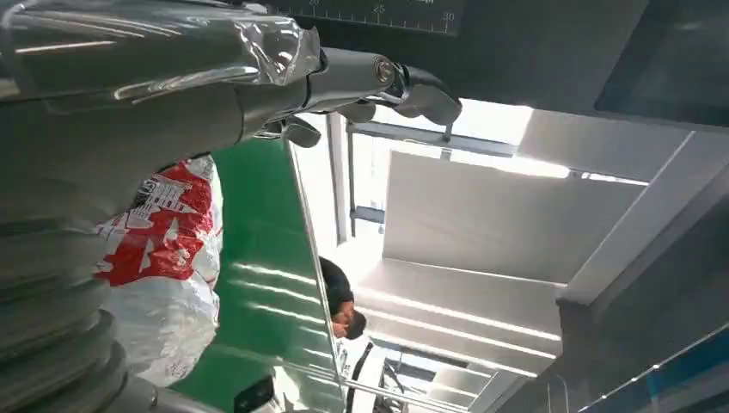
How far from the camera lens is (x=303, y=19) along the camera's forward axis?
11.72 inches

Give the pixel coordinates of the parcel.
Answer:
(167,285)

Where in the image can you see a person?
(344, 301)
